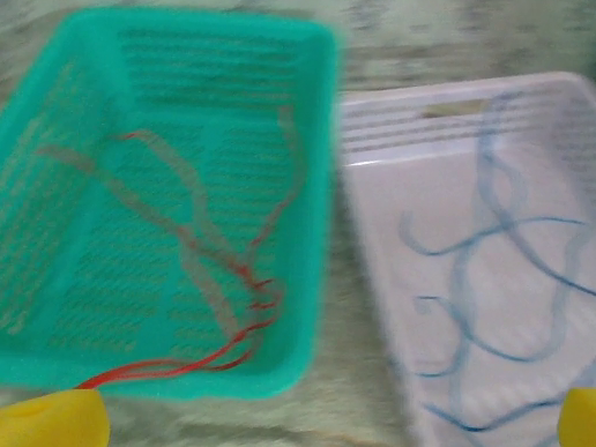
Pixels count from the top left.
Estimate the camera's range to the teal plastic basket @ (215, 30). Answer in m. Somewhere near 0.447 meters.
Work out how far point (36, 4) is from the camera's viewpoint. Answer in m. Roughly 0.456 meters from the viewpoint.
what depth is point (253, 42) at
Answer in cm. About 45.1 centimeters.
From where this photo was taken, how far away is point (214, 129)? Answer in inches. Close to 19.7 inches.
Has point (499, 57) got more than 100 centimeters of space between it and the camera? nope
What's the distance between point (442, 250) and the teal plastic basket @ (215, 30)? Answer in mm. It's about 300 millimeters.
